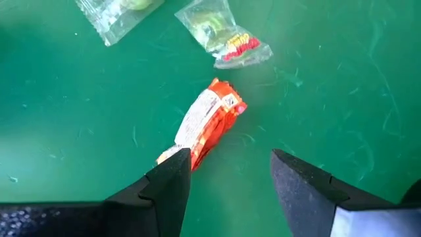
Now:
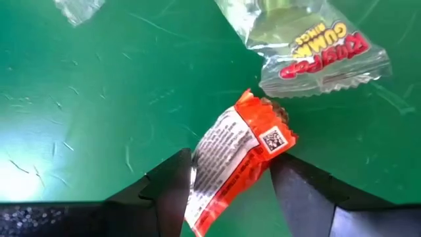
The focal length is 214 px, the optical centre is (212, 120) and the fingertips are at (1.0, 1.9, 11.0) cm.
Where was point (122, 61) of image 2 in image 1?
[133, 67]
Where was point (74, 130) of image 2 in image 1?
[96, 117]
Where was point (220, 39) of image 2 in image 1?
[192, 50]
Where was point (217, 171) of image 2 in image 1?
[198, 123]
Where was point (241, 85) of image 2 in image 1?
[206, 76]
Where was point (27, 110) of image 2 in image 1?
[65, 106]
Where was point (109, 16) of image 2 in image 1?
[127, 42]
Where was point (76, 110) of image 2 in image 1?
[100, 102]
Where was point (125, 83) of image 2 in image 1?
[135, 81]
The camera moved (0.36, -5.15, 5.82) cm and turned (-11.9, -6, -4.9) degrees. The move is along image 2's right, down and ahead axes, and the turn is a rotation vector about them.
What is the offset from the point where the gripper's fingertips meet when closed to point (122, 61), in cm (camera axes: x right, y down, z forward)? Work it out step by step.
Same point in image 1: (133, 67)
Lens distortion: small
With the camera's turn undone = (133, 67) rotated by (11.9, 6, 4.9) degrees = (159, 13)
Parallax in y = 13 - 61 = -48 px
Pixels from centre = 13 - 120 = -107 px
Depth = (focal length * move down - pixels from centre * move ahead) / parallax = (214 * (-5.15) - (-107) * 5.82) / (-48) = (-1102.1 - (-622.74)) / (-48) = -479.36 / (-48) = 10.0 cm
Right of the camera = (x - centre x) * depth / focal length = (122 - 212) * 10.0 / 214 = -4.2 cm
Down from the camera = (y - centre y) * depth / focal length = (61 - 120) * 10.0 / 214 = -2.8 cm
Offset = (right, down, depth) - fingertips = (-4.2, -2.8, 10.0) - (1.0, 1.9, 11.0) = (-5.2, -4.7, -1.0) cm
Between the fingers? no
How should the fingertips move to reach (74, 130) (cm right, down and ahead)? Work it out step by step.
Same point in image 1: (96, 117)
Lens distortion: small
With the camera's turn undone = (96, 117) rotated by (11.9, 6, 4.9) degrees = (123, 64)
Parallax in y = 64 - 130 = -66 px
Pixels from centre = 64 - 120 = -56 px
Depth = (focal length * move down - pixels from centre * move ahead) / parallax = (214 * (-5.15) - (-56) * 5.82) / (-66) = (-1102.1 - (-325.92)) / (-66) = -776.18 / (-66) = 11.8 cm
Right of the camera = (x - centre x) * depth / focal length = (74 - 212) * 11.8 / 214 = -7.6 cm
Down from the camera = (y - centre y) * depth / focal length = (130 - 120) * 11.8 / 214 = 0.6 cm
Offset = (right, down, depth) - fingertips = (-7.6, 0.6, 11.8) - (1.0, 1.9, 11.0) = (-8.6, -1.3, 0.8) cm
Between the fingers? no
